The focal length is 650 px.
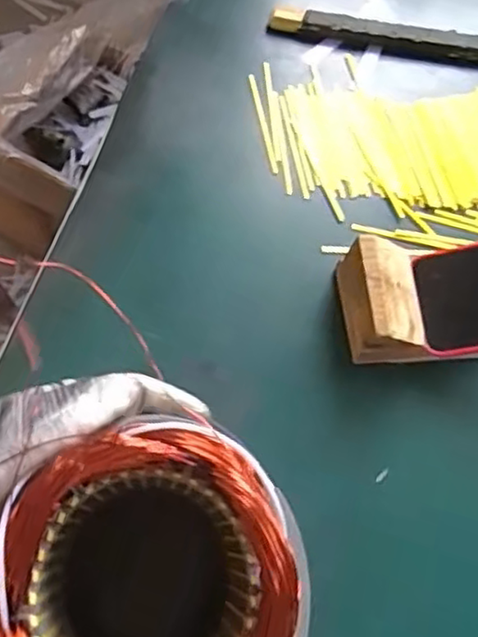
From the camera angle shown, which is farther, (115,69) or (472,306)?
(115,69)

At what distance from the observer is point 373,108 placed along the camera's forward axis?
0.600 m

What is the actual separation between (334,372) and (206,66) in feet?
1.028

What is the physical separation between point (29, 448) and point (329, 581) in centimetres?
25.3

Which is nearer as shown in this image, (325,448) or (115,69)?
(325,448)

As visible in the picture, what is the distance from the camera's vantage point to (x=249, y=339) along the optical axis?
0.551m

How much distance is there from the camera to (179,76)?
604 millimetres

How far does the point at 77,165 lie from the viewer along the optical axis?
3.588 feet

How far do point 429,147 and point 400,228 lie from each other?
86 millimetres

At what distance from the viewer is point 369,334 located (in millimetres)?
488

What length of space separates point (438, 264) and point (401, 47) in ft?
0.836

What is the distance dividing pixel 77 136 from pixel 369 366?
791 millimetres

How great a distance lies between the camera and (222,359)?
0.548m

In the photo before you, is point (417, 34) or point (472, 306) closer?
point (472, 306)

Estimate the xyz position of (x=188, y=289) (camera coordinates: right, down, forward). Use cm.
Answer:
(-4.3, -2.7, 55.9)

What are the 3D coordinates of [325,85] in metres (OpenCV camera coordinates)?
(0.083, -0.226, 0.607)

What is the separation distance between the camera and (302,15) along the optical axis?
0.614 meters

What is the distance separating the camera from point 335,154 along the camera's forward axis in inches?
23.10

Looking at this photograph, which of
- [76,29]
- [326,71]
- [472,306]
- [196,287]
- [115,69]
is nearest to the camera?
[472,306]

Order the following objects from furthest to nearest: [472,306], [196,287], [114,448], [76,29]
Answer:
[76,29]
[196,287]
[472,306]
[114,448]

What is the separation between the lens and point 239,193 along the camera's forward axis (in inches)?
22.31

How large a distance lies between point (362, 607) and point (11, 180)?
700 millimetres

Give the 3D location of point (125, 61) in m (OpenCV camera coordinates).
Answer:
(-0.211, -0.480, 1.151)
